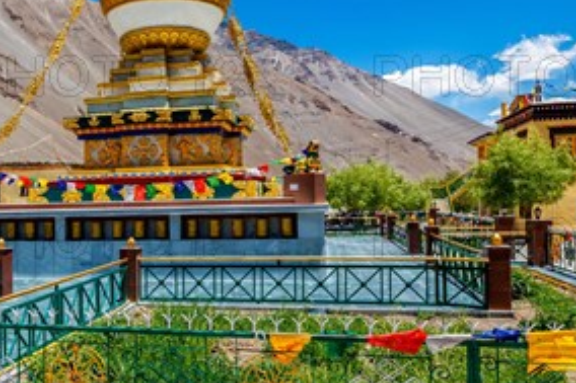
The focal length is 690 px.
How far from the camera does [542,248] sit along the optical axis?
2173 cm

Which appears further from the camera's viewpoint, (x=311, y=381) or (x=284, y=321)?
(x=284, y=321)

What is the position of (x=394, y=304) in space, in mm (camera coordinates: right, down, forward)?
(1989, 2183, 14338)

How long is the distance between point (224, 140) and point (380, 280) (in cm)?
953

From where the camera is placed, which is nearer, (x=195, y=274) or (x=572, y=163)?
(x=195, y=274)

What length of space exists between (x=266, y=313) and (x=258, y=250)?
491cm

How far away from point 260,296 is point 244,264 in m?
2.01

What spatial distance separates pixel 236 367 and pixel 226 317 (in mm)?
4867

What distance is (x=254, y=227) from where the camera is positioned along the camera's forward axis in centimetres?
1868

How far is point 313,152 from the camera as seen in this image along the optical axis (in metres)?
18.9

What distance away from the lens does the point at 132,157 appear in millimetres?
22036

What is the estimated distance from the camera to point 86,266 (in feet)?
61.4

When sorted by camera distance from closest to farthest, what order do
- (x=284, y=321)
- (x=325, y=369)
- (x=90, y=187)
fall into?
(x=325, y=369)
(x=284, y=321)
(x=90, y=187)

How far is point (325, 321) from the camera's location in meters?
13.1

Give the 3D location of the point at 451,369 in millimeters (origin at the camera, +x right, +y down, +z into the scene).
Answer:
(1910, 2138, 9102)

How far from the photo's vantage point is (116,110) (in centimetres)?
2269

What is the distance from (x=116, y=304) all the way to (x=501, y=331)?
29.3 ft

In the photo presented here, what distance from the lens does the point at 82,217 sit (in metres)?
18.9

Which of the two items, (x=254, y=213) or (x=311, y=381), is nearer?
(x=311, y=381)

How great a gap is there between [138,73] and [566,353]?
1894 cm

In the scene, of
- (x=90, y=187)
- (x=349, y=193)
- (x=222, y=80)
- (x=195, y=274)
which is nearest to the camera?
(x=195, y=274)

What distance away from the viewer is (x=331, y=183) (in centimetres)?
5197

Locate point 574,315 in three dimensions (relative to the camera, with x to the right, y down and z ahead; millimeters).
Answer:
(4879, 2102, 13375)
